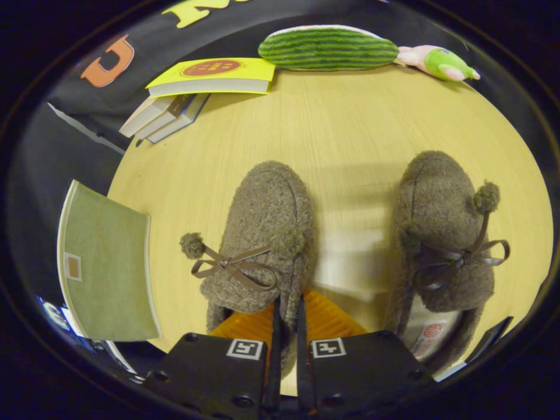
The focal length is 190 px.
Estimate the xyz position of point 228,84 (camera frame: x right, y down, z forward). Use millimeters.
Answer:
(-103, -281, 285)

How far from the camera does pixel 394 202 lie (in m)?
0.17

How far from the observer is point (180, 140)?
1.201ft

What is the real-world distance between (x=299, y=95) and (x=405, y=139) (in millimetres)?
203

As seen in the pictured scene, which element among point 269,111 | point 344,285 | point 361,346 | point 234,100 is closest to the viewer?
point 361,346

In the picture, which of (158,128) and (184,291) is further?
(158,128)

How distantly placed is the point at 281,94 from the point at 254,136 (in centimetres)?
12.8

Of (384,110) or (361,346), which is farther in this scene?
(384,110)

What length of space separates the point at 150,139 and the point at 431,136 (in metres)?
0.61

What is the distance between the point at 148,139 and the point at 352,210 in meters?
0.54

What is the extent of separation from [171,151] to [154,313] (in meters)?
0.38

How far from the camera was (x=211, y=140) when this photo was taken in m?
0.31

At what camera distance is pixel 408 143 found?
0.610 feet

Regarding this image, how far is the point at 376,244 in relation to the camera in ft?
0.54

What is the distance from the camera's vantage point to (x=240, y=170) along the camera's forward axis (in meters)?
0.26

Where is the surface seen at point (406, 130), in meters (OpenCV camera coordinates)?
(0.165, -0.124, 0.192)

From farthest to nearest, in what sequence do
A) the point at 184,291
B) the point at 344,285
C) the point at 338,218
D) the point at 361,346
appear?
the point at 184,291 > the point at 338,218 > the point at 344,285 > the point at 361,346

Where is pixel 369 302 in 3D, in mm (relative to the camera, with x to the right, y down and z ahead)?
(85, 100, 148)

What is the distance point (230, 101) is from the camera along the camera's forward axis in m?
0.35

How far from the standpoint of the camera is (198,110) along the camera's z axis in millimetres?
391

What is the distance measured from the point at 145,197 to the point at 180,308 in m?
0.27

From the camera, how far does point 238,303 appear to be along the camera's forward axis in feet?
0.35
